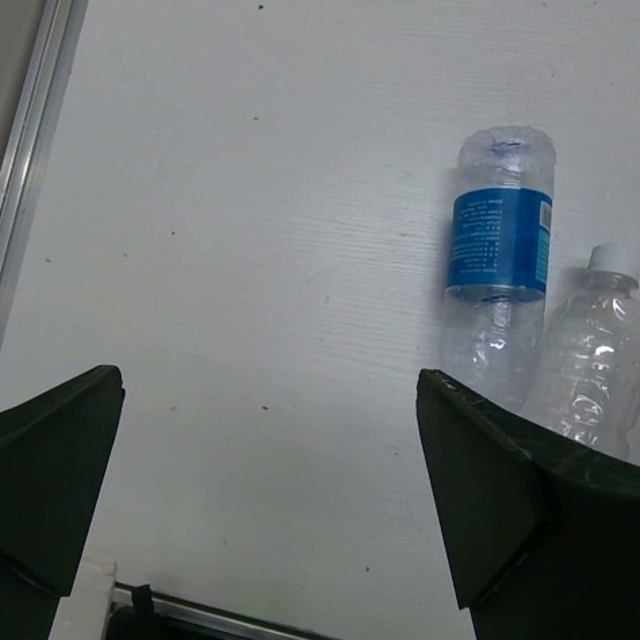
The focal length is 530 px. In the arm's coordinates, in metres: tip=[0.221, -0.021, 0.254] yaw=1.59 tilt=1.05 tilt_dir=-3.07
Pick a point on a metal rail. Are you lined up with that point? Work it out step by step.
Metal rail: pixel (11, 207)
Going straight down, the gripper lands at: (310, 396)
Gap right in the picture: about -0.265 m
Gap up in the picture: about 0.164 m
Picture right, in the arm's axes = (cos(yaw), sin(yaw)) = (cos(1.59), sin(1.59)) = (-0.019, 1.000)
Picture up, in the arm's axes = (-sin(yaw), cos(yaw)) = (-1.000, -0.019)
Move = gap right * picture right + gap up * picture up = -0.265 * (-0.019, 1.000) + 0.164 * (-1.000, -0.019) = (-0.159, -0.268) m
Goal = tip + move = (0.221, -0.021) + (-0.159, -0.268) = (0.062, -0.289) m
Length of the move = sqrt((-0.159)^2 + (-0.268)^2) = 0.312 m
Lined up (within 0.02 m)? 0.312 >= 0.02, so no
